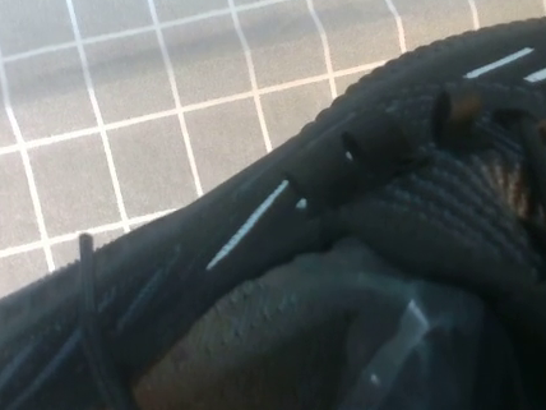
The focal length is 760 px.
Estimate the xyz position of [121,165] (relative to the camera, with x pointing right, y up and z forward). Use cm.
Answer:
(-7.4, 1.9, 37.5)

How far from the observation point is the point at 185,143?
1.246 ft

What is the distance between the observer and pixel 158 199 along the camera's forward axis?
0.375 meters

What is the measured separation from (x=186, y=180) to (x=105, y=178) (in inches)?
1.57

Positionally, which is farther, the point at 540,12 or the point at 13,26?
the point at 540,12

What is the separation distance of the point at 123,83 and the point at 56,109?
35 mm

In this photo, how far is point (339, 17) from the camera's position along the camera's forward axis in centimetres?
39.6

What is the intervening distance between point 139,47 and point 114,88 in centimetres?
2.4

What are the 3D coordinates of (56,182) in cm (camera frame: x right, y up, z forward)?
(-10.5, 1.1, 37.1)

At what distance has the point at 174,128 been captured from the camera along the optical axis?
38.0cm

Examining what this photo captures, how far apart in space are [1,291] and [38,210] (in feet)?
0.139

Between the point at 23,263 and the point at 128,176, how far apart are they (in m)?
0.065

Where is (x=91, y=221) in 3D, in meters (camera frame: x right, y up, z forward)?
(-0.088, -0.008, 0.371)

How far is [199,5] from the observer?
0.389 metres

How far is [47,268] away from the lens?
0.366m

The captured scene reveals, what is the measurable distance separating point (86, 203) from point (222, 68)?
96mm

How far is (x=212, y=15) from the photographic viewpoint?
1.276ft

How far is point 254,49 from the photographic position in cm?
38.9

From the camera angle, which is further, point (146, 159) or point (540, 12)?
point (540, 12)

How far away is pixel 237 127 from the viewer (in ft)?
1.259

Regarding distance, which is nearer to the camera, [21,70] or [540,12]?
[21,70]
